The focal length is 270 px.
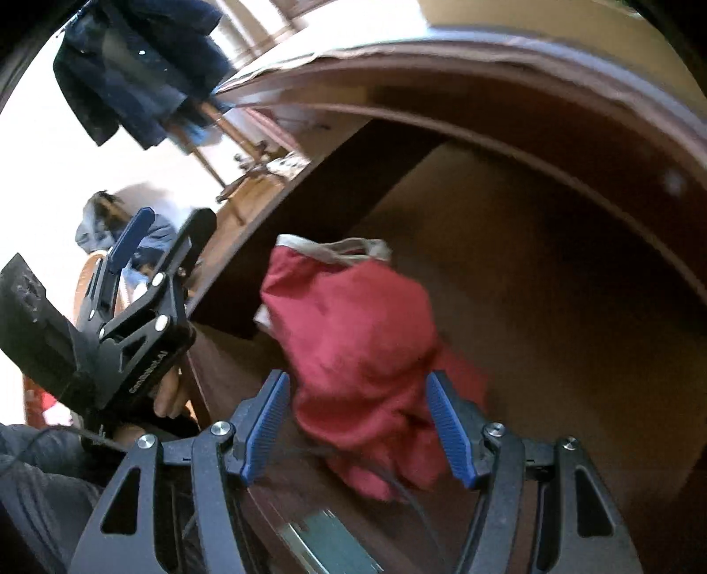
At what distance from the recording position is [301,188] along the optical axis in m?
0.201

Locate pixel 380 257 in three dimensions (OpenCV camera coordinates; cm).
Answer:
(1.6, -3.3, 18.9)

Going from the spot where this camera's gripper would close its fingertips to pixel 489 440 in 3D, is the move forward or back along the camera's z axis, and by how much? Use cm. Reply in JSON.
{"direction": "back", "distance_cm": 6.1}

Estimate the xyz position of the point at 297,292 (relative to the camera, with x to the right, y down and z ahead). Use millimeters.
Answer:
(-40, -8, 179)

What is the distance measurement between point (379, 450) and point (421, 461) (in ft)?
0.087

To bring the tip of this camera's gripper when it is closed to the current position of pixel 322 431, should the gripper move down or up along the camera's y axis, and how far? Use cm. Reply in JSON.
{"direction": "down", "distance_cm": 3.9}

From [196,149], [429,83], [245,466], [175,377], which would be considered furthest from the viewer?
[196,149]

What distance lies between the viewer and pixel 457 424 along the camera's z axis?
77mm

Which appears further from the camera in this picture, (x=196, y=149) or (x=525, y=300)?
(x=196, y=149)

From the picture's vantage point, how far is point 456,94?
82mm

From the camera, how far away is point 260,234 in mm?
205

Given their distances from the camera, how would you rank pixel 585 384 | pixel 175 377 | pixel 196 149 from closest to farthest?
pixel 585 384 → pixel 175 377 → pixel 196 149

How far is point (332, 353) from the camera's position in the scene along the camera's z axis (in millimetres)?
142

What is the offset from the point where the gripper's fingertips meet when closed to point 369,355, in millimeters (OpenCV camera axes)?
(5, -10, 9)

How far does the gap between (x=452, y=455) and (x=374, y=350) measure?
7.2 cm

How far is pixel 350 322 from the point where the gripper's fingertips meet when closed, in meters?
0.031

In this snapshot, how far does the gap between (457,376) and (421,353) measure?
0.026 m

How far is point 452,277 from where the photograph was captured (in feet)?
0.616

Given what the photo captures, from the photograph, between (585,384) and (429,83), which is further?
(585,384)

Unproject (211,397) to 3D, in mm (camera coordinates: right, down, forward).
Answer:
(-105, 67, 167)

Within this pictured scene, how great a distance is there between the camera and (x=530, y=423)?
0.437 feet

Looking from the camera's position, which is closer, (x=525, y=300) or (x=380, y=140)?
(x=525, y=300)

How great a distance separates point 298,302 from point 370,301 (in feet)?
0.162

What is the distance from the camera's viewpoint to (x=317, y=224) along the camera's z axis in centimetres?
23.2

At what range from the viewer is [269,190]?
57.26 inches

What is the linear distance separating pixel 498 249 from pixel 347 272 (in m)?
0.113

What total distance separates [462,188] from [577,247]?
110 mm
